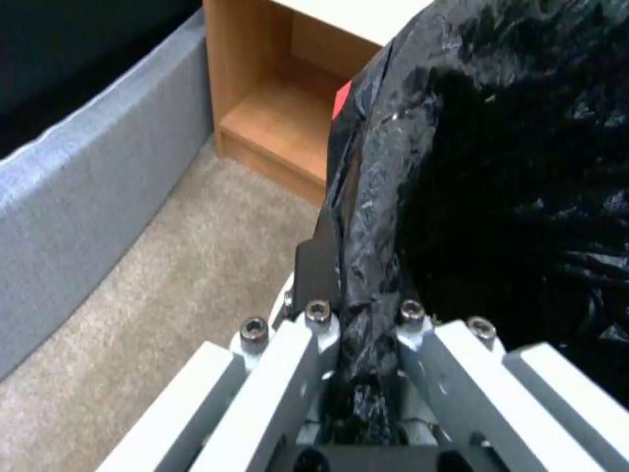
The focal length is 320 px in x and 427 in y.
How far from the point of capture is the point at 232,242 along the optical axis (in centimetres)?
57.0

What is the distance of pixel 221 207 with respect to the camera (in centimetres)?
61.1

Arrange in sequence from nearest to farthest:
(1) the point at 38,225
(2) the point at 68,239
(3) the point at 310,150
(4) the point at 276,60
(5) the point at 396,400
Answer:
(5) the point at 396,400, (1) the point at 38,225, (2) the point at 68,239, (3) the point at 310,150, (4) the point at 276,60

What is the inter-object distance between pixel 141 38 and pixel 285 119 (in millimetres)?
273

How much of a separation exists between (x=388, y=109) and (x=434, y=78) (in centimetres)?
2.1

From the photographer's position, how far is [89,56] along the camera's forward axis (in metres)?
0.43

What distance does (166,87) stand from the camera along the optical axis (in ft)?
1.73

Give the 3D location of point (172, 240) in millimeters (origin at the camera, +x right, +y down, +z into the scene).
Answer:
(-244, 8, 559)

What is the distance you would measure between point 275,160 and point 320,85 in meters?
0.21

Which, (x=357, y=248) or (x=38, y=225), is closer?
(x=357, y=248)

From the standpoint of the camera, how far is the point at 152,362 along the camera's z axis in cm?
44.9

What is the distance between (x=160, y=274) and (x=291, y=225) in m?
0.23

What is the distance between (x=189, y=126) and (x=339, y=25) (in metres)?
0.33

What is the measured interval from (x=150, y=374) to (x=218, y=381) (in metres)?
0.43

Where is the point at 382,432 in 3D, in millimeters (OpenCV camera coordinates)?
(20, 42, 91)

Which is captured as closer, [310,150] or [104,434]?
[104,434]

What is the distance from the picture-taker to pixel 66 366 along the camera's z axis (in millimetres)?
433

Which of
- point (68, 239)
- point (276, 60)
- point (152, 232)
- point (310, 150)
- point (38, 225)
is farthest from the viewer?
point (276, 60)

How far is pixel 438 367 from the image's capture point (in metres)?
0.09

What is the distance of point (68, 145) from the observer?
40.2 cm

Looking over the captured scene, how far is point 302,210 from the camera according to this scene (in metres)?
0.63

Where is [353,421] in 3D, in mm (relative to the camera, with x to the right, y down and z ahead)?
(12, 41, 93)

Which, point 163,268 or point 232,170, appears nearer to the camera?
point 163,268
